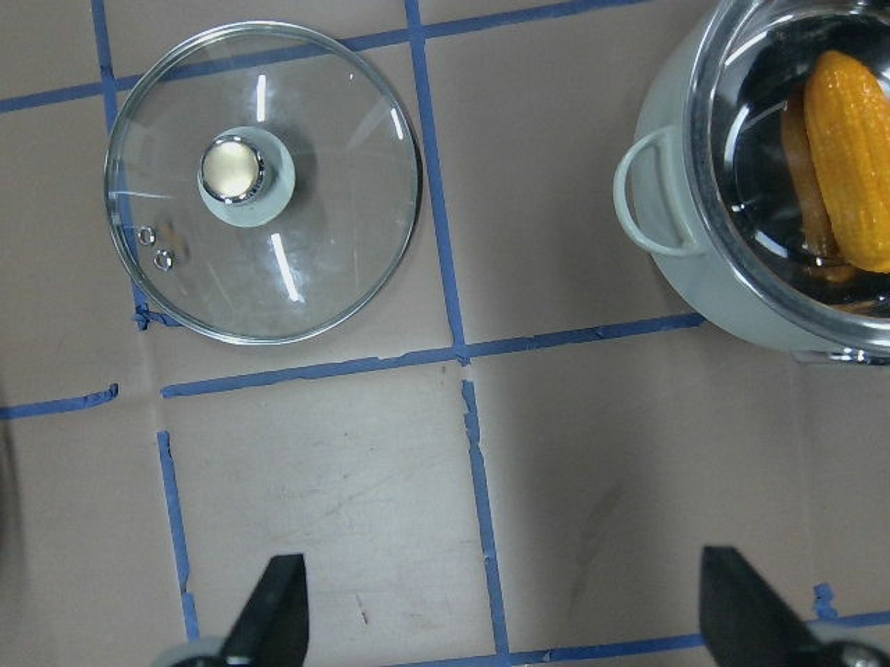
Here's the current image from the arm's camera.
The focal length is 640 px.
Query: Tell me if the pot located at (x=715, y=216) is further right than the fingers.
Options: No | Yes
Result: Yes
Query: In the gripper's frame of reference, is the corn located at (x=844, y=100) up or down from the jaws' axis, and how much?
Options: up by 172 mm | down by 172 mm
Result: up by 172 mm
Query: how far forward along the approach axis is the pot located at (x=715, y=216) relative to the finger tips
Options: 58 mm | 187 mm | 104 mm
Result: 187 mm
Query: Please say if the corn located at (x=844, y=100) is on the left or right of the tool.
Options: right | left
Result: right
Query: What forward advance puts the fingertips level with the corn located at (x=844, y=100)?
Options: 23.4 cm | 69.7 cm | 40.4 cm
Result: 23.4 cm
